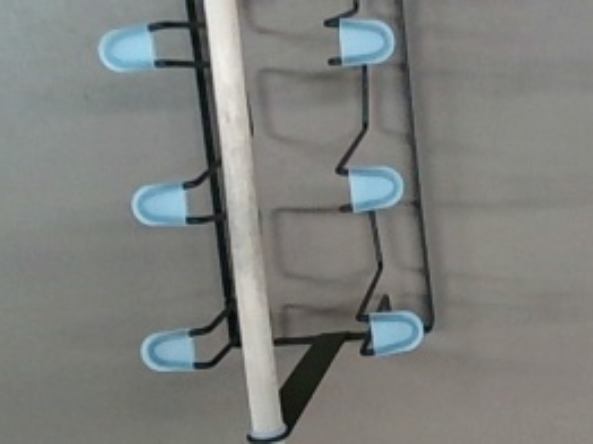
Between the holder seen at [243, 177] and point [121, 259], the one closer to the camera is the holder seen at [243, 177].
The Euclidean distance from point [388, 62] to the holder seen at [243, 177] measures 0.18 m.
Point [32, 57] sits 0.59 m from the camera.
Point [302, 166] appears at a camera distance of 0.57 m.
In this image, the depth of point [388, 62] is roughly 0.54 m.
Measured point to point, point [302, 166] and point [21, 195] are 0.18 m apart.
